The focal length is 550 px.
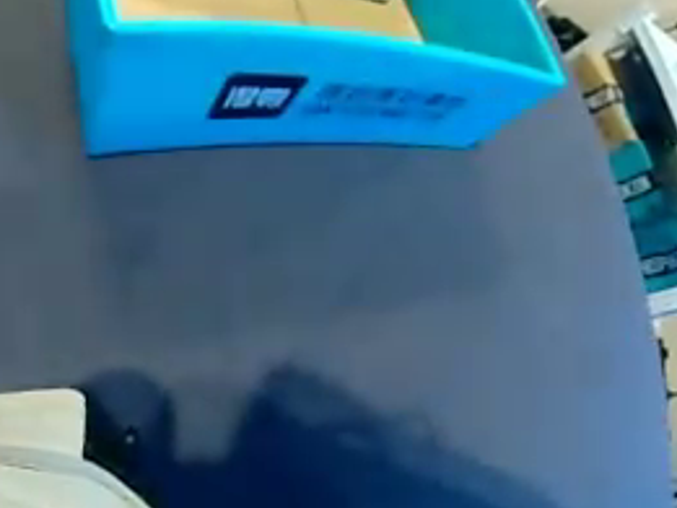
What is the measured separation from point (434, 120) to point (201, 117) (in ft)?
0.671

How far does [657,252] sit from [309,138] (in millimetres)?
1304

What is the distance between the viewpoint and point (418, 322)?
451mm

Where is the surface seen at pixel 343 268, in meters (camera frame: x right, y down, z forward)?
(0.004, 0.011, 0.429)

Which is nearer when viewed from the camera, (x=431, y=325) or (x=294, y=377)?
(x=294, y=377)

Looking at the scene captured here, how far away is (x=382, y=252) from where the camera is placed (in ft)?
1.485

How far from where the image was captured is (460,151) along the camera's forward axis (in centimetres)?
54.3

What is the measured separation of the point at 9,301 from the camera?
0.982ft

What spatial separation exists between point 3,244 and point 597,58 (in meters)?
1.616

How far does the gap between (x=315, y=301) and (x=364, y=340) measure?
5.0 centimetres

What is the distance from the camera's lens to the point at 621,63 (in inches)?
55.43

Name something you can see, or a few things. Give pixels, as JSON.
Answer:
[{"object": "shoe", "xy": [58, 504]}]

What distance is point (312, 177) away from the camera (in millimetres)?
441

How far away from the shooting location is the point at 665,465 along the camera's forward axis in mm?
622

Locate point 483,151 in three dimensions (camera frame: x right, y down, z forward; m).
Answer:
(0.156, -0.111, 0.562)

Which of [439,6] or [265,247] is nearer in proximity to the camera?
[265,247]

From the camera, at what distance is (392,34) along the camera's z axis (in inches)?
21.49

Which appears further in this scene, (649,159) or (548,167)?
(649,159)
